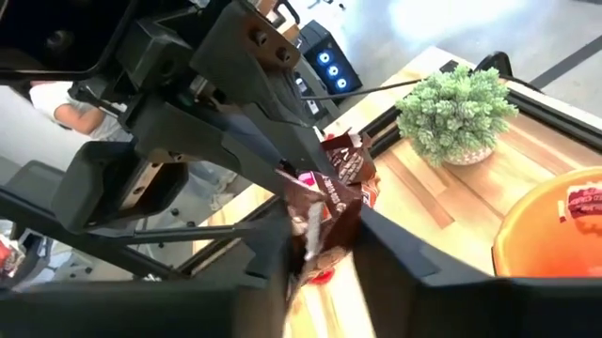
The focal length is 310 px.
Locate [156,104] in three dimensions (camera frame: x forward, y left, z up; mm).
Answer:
(126, 59, 26)

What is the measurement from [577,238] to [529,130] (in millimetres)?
214

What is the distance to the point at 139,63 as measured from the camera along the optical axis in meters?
0.118

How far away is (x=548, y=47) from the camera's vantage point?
1.537 metres

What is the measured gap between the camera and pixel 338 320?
17.82 inches

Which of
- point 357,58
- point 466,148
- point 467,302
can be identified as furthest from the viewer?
point 357,58

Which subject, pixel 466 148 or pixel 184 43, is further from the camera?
pixel 466 148

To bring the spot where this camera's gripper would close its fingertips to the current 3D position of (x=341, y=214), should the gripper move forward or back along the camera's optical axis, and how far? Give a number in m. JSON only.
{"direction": "back", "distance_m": 0.017}

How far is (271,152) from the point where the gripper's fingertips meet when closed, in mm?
39

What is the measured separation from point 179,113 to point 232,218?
67.8 centimetres

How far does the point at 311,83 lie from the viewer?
1.955 m

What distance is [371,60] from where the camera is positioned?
8.054 ft

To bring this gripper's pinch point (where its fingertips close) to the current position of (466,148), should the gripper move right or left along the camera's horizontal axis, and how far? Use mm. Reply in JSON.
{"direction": "right", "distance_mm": 214}

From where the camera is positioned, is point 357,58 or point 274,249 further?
point 357,58

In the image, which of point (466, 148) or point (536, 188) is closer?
point (536, 188)

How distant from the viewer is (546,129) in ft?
1.432

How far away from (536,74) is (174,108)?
186.9cm

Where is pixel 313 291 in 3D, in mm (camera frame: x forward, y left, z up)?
(508, -23, -207)

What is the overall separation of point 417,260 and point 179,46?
0.380ft

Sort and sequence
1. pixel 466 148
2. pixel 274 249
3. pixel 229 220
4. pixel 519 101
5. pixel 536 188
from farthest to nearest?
1. pixel 229 220
2. pixel 519 101
3. pixel 466 148
4. pixel 536 188
5. pixel 274 249

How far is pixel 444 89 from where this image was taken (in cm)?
40.9

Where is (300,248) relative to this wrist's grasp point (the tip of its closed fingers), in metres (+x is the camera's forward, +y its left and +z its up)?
(-0.020, 0.010, -0.005)

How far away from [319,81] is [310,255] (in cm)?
197.8

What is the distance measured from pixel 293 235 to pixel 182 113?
0.231 feet

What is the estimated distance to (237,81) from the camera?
118 millimetres

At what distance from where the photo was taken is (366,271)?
0.086 meters

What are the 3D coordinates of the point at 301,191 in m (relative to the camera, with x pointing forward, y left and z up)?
(0.100, -0.001, -0.008)
